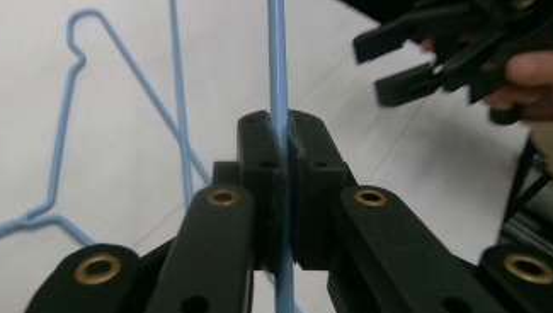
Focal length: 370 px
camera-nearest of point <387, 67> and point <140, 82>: point <140, 82>
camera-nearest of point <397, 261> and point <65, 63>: point <397, 261>
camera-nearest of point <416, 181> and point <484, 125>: point <416, 181>
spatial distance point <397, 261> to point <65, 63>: 322 mm
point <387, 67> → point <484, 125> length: 116 mm
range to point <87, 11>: 346 mm
